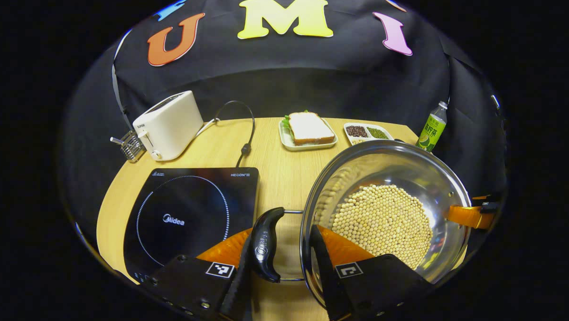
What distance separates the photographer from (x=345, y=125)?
1.409 feet

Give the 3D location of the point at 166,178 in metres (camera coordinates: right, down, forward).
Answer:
(-0.243, 0.040, 0.240)

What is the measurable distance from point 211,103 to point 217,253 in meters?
0.605

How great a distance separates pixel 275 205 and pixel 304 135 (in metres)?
0.194

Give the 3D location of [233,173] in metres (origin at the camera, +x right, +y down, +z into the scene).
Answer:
(-0.090, 0.026, 0.254)

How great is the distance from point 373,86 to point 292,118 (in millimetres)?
409

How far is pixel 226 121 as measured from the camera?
507 millimetres

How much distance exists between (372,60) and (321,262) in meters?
0.683

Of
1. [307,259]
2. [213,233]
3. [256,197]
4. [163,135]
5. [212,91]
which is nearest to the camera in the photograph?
[307,259]

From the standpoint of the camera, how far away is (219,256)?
7.6 centimetres

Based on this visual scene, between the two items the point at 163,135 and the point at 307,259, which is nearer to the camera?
the point at 307,259

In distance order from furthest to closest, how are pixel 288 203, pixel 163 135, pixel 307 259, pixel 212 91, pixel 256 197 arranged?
1. pixel 212 91
2. pixel 163 135
3. pixel 288 203
4. pixel 256 197
5. pixel 307 259

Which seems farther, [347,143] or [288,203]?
[347,143]

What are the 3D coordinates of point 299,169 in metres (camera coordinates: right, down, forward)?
(0.031, 0.021, 0.320)

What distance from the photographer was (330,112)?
0.571m

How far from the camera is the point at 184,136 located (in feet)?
1.222

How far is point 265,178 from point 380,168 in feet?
0.698

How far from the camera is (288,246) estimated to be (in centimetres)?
19.3

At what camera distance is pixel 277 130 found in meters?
0.441

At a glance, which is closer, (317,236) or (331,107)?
(317,236)

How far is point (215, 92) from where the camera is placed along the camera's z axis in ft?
1.615

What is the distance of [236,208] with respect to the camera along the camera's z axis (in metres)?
0.203

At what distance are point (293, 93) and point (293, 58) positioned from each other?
0.509 ft
